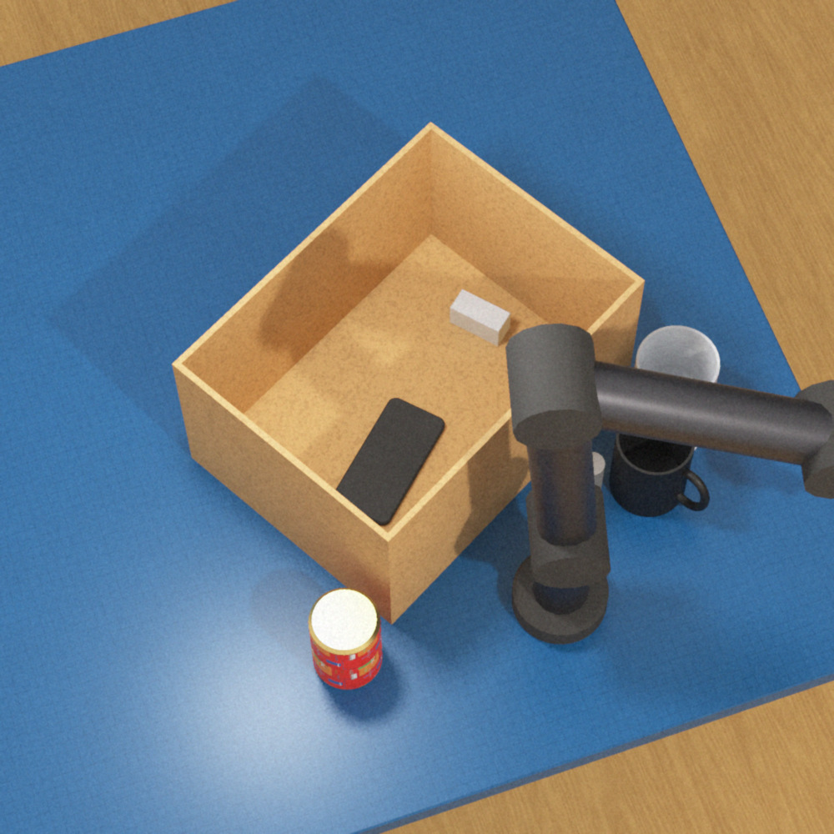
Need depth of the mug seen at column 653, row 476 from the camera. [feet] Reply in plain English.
The depth at the mug seen at column 653, row 476 is 7.9 feet.
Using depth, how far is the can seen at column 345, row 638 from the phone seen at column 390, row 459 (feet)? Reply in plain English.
The real-world distance between the can seen at column 345, row 638 and the phone seen at column 390, row 459 is approximately 0.9 feet.
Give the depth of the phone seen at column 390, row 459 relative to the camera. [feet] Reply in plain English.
The phone seen at column 390, row 459 lies at roughly 8.3 feet from the camera.
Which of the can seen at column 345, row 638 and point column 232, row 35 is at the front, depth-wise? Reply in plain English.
Between the can seen at column 345, row 638 and point column 232, row 35, the one closer to the camera is the can seen at column 345, row 638.
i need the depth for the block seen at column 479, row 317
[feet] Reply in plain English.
The depth at the block seen at column 479, row 317 is 8.5 feet.
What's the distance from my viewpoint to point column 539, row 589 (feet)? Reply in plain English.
The distance between the lens and point column 539, row 589 is 7.9 feet.
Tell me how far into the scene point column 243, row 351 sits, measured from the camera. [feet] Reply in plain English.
Along the camera's viewing axis, point column 243, row 351 is 8.1 feet out.
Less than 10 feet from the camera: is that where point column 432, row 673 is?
yep
